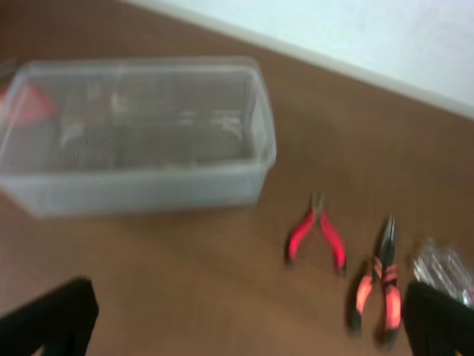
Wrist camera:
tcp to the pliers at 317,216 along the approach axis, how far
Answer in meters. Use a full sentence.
Projected onto the approach axis, the distance from the fingertips to the pliers at 317,216 comes to 0.306 m.
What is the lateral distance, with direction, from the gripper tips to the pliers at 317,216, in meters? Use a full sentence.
The side-to-side move that centers the gripper on the pliers at 317,216 is 0.090 m to the right.
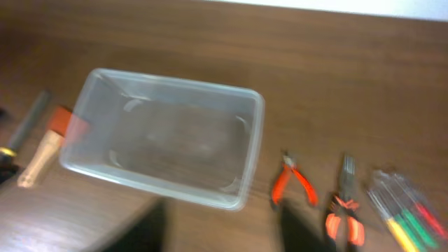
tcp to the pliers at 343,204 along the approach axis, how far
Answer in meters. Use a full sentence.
Projected onto the approach axis, the distance from the fingertips to the pliers at 343,204 comes to 0.226 m.
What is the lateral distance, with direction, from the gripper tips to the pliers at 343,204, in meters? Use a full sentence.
The side-to-side move that centers the gripper on the pliers at 343,204 is 0.207 m to the right.
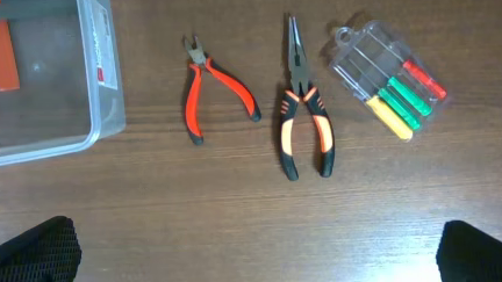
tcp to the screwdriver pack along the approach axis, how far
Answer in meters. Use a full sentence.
Projected onto the approach axis, the distance from the fingertips to the screwdriver pack comes to 0.291 m.
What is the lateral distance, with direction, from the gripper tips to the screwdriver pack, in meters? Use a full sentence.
The side-to-side move that centers the gripper on the screwdriver pack is 0.137 m to the right.
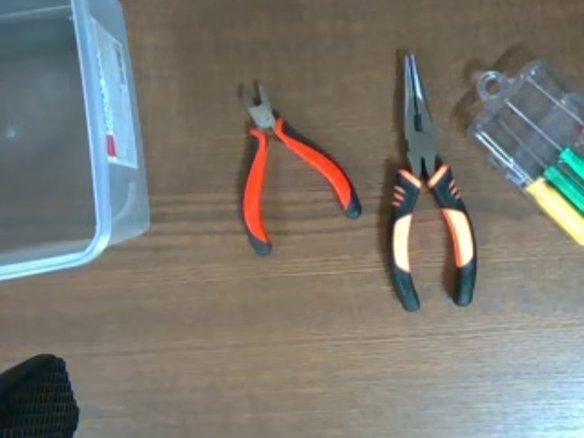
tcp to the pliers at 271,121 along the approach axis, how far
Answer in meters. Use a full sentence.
Projected onto the approach axis, the distance from the fingertips to the pliers at 271,121 comes to 0.300 m.
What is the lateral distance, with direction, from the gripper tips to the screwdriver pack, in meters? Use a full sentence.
The side-to-side move that centers the gripper on the screwdriver pack is 0.135 m to the right.
